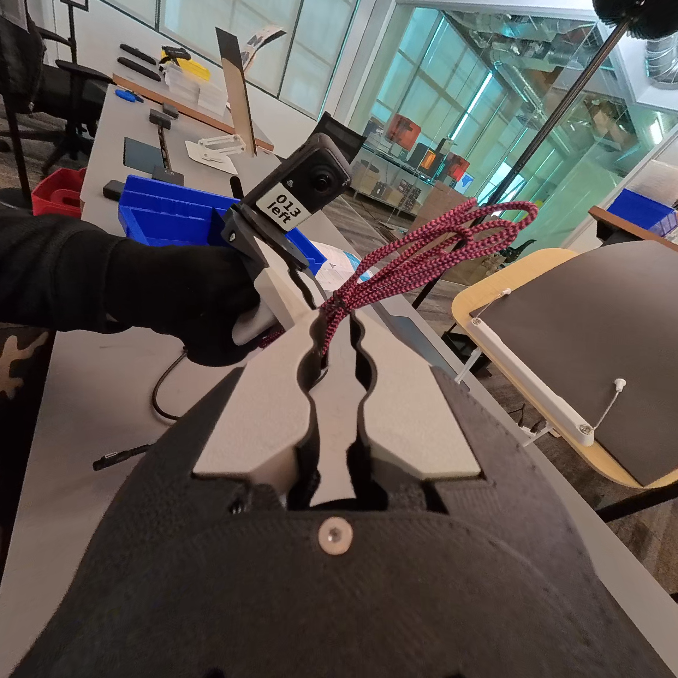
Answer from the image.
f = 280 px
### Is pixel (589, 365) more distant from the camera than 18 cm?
Yep

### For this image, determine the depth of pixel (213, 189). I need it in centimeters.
88.2 cm

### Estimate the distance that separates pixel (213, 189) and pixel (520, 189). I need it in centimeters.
532.2 cm

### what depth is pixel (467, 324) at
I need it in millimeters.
461 mm

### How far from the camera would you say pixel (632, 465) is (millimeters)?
317 mm

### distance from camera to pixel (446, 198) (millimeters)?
3297 mm

